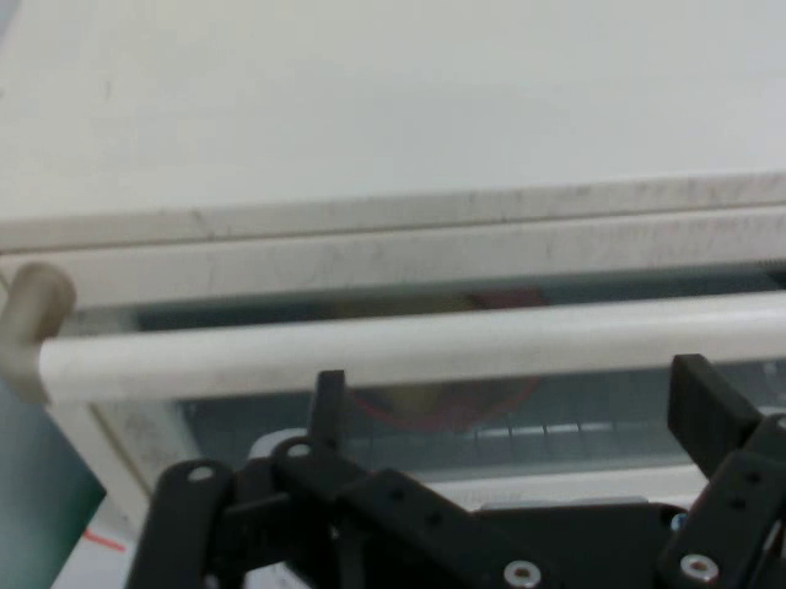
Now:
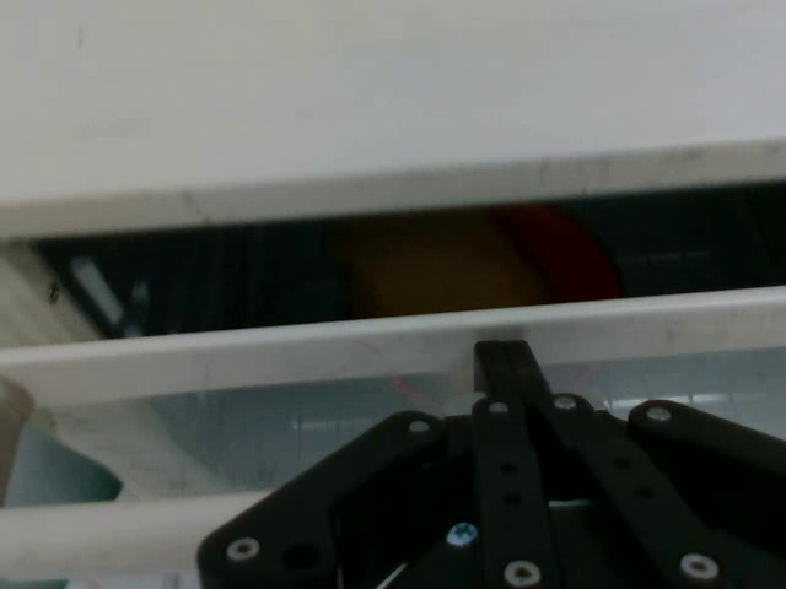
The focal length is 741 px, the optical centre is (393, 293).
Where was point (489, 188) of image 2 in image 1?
[431, 213]
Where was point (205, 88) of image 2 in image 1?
[209, 134]
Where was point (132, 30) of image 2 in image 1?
[148, 88]
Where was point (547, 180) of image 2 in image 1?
[474, 209]
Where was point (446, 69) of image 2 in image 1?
[399, 124]
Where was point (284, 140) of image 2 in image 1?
[272, 174]
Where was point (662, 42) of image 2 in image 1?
[563, 108]
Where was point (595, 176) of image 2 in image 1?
[510, 206]
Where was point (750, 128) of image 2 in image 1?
[624, 172]
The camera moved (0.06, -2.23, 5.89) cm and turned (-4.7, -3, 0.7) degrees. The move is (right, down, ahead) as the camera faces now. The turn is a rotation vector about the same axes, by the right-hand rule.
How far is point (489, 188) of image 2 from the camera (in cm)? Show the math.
In image 1: (431, 213)
Lens distortion: small
Without the rotation = (431, 213) rotated by (4.7, 3, -0.7) degrees = (469, 150)
Parallax in y = 150 - 188 = -38 px
Pixels from centre = 150 - 293 = -143 px
Depth = (focal length * move down - pixels from centre * move ahead) / parallax = (741 * (-2.23) - (-143) * 5.89) / (-38) = (-1652.43 - (-842.27)) / (-38) = -810.16 / (-38) = 21.3 cm
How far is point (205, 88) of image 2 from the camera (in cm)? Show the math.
In image 1: (209, 134)
Lens distortion: small
Without the rotation = (209, 134) rotated by (4.7, 3, -0.7) degrees = (244, 73)
Parallax in x = 244 - 205 = 39 px
Pixels from centre = 244 - 393 = -149 px
Depth = (focal length * move right - pixels from centre * move ahead) / parallax = (741 * 0.06 - (-149) * 5.89) / 39 = (44.46 - (-877.61)) / 39 = 922.07 / 39 = 23.6 cm
